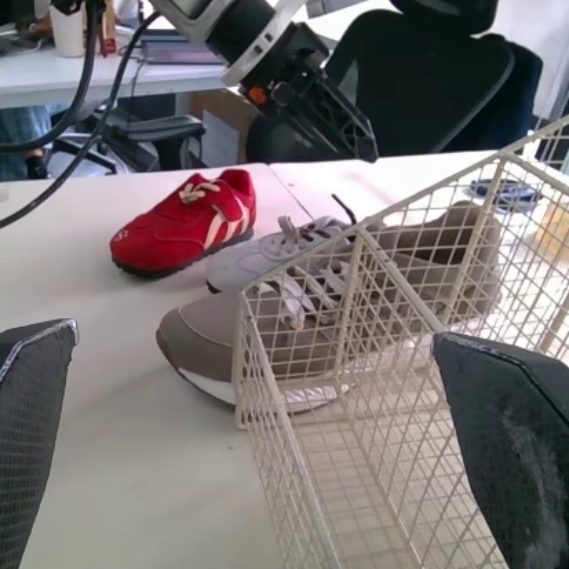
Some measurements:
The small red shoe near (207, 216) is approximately 2.7in in width.
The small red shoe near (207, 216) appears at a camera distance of 19.8in.
